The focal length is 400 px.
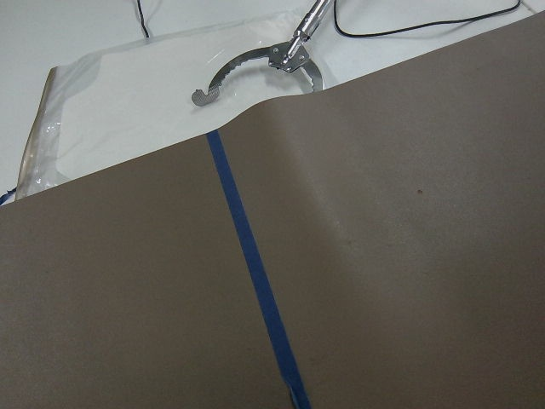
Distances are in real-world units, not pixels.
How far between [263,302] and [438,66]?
234 mm

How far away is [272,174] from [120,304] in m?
0.138

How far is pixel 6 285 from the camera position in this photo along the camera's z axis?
11.22 inches

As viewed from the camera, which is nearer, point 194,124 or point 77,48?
point 194,124

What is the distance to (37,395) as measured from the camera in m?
0.242

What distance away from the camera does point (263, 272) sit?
258 mm

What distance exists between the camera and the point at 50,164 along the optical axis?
1.538 ft

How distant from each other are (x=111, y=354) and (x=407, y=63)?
1.017 feet

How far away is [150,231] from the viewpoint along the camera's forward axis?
0.288 meters

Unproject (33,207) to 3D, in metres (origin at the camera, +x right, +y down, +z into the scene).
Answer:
(-0.192, 0.001, 0.317)

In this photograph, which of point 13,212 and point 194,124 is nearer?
point 13,212

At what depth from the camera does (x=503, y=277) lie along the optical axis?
232 millimetres

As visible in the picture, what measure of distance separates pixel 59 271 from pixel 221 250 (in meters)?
0.120

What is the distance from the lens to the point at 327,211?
271 millimetres

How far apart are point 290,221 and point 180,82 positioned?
0.320m

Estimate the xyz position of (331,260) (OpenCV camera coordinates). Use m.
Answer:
(0.038, 0.034, 0.253)

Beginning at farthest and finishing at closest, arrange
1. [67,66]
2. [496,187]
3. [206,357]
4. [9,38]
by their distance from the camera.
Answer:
[9,38] → [67,66] → [496,187] → [206,357]

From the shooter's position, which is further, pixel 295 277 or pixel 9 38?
pixel 9 38

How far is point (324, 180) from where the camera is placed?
284 mm

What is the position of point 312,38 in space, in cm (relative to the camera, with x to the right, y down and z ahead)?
(5.2, -21.9, 51.7)

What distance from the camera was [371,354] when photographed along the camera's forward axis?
0.222 metres

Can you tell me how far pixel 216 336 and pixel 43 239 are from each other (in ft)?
0.527

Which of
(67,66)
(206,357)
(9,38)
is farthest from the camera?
(9,38)
